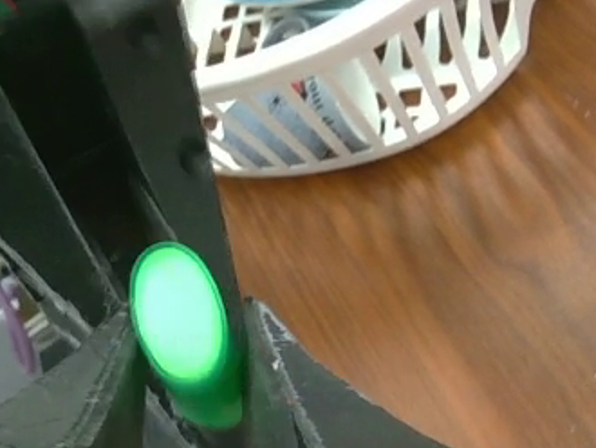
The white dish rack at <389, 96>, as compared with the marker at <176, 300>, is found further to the right in the image.
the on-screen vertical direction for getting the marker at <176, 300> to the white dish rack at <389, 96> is up
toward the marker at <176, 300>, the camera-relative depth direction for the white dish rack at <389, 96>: closer
